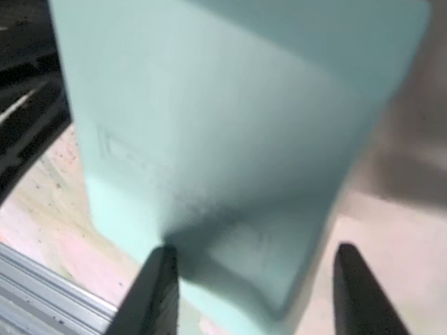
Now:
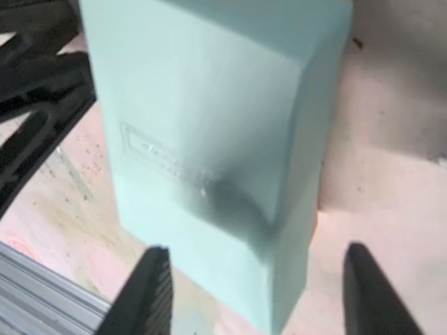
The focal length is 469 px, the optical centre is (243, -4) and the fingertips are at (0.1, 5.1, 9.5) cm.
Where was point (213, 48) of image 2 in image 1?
[239, 60]
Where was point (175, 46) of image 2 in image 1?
[178, 45]
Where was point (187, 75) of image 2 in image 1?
[194, 85]
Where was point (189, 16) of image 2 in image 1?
[207, 16]
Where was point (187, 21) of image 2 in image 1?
[202, 21]
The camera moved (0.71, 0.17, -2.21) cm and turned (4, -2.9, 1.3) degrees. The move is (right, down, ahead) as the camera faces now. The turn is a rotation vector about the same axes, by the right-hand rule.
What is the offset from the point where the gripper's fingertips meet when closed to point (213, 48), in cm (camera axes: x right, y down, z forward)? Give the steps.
Same point in image 1: (239, 60)
Lens distortion: small
With the camera's turn undone = (239, 60) rotated by (-4, 2.9, -1.3) degrees = (265, 94)
Disparity in x = 265 - 213 = 52 px
Pixels from centre = 265 - 243 = 22 px
Depth = (focal length × move right - pixels from centre × move ahead) / disparity = (469 × 0.71 - 22 × (-2.21)) / 52 = (332.99 - (-48.62)) / 52 = 381.61 / 52 = 7.3 cm
Right of the camera = (x - centre x) × depth / focal length = (213 - 243) × 7.3 / 469 = -0.5 cm
Down from the camera = (y - centre y) × depth / focal length = (48 - (-4)) × 7.3 / 469 = 0.8 cm
Offset = (right, down, depth) - fingertips = (-0.5, 0.8, 7.3) - (0.1, 5.1, 9.5) = (-0.6, -4.3, -2.2) cm
Would closing now pinch that exact spot? no
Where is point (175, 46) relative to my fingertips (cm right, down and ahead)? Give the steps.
Same point in image 1: (178, 45)
Lens distortion: small
With the camera's turn undone = (178, 45) rotated by (-4, 2.9, -1.3) degrees = (203, 79)
Disparity in y = 79 - 46 = 33 px
Pixels from centre = 79 - (-4) = 83 px
Depth = (focal length × move down - pixels from centre × move ahead) / disparity = (469 × 0.17 - 83 × (-2.21)) / 33 = (79.73 - (-183.43)) / 33 = 263.16 / 33 = 8.0 cm
Right of the camera = (x - centre x) × depth / focal length = (175 - 243) × 8.0 / 469 = -1.2 cm
Down from the camera = (y - centre y) × depth / focal length = (46 - (-4)) × 8.0 / 469 = 0.9 cm
Offset = (right, down, depth) - fingertips = (-1.2, 0.9, 8.0) - (0.1, 5.1, 9.5) = (-1.3, -4.2, -1.5) cm
Would closing now pinch that exact spot? no
